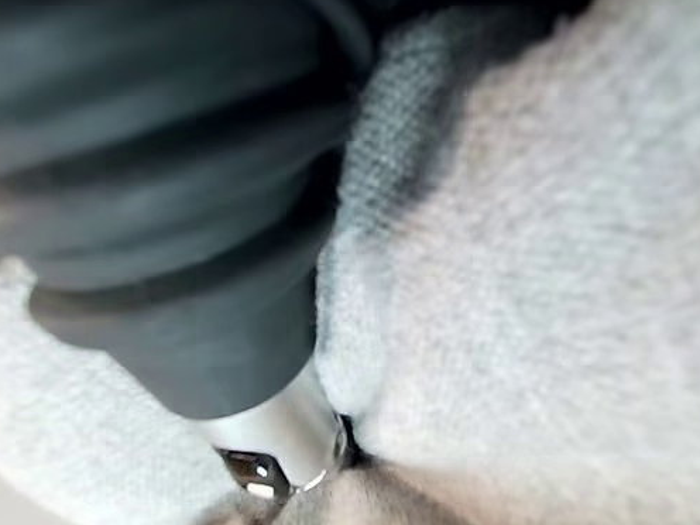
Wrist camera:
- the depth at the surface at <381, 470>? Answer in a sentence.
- From the lens, the surface at <381, 470> is about 0.082 metres away.
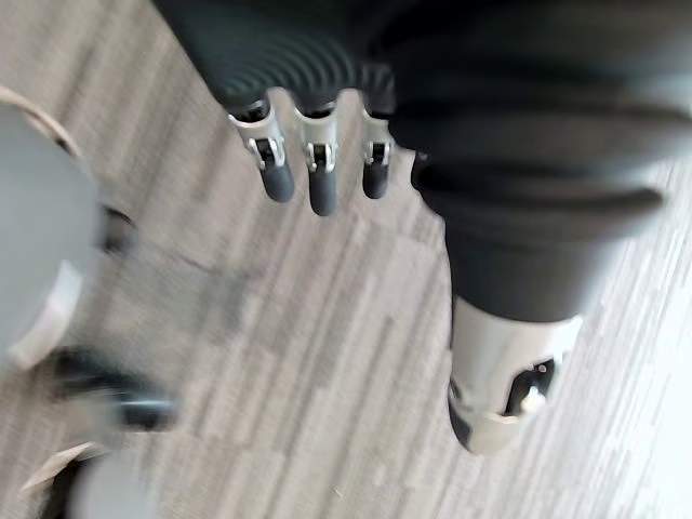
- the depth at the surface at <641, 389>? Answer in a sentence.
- From the lens, the surface at <641, 389> is about 1.336 metres away.
